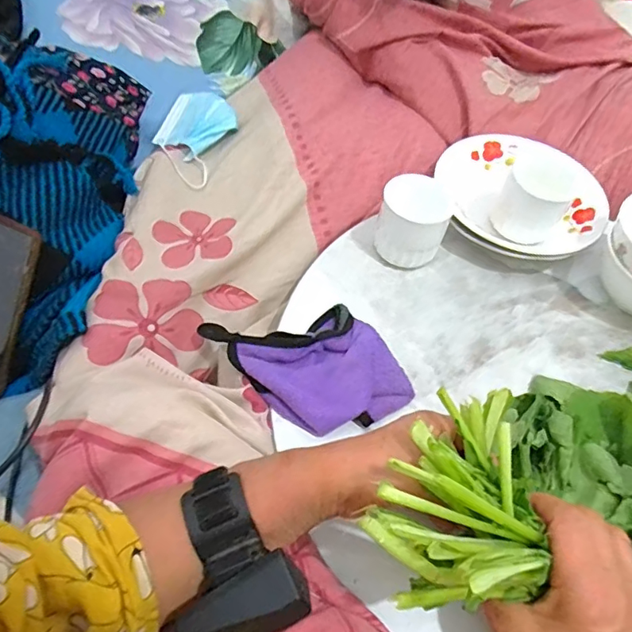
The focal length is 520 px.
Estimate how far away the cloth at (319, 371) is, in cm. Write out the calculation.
Endpoints: (198, 327), (414, 394)
True size ≈ 18.8 cm
Apparent size = √((414 - 198)² + (394 - 327)²) = 226 px
Distance = focal length × true size / apparent size = 520 × 18.8 / 226 = 43.3 cm
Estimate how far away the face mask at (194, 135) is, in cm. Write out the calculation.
Endpoints: (220, 96), (175, 171)
True size ≈ 9.7 cm
Apparent size = √((220 - 175)² + (171 - 96)²) = 87 px
Distance = focal length × true size / apparent size = 520 × 9.7 / 87 = 58.0 cm
